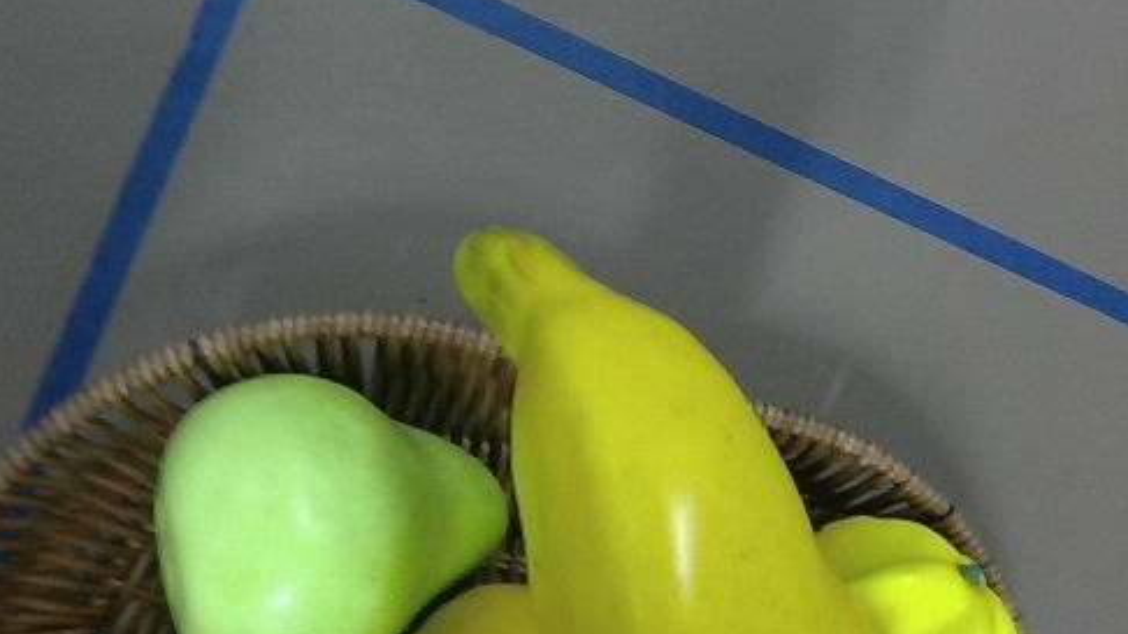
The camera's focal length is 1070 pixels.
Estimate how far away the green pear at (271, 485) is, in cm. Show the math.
Physical size ~ 7.0 cm
Opposite edges: (200, 404), (400, 633)
Size in the image = sqrt((400 - 200)**2 + (633 - 404)**2) = 304 px
Depth = focal length * physical size / size in the image = 1070 * 7.0 / 304 = 24.6 cm
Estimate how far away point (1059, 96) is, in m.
0.356
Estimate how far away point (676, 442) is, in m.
0.142
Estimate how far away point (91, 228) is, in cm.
29.3
